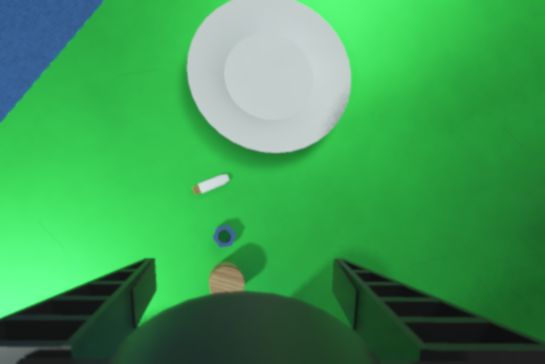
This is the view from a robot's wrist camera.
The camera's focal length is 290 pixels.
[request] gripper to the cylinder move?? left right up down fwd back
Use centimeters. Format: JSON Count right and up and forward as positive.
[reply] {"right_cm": -1.6, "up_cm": -6.5, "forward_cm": 11.6}
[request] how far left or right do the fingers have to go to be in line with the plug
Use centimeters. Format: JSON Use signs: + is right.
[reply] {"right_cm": -3.3}
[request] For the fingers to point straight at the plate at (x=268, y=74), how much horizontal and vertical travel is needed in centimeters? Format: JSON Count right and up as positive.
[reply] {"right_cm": 2.6, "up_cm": 12.0}
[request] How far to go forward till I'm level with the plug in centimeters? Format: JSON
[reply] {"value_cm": 15.8}
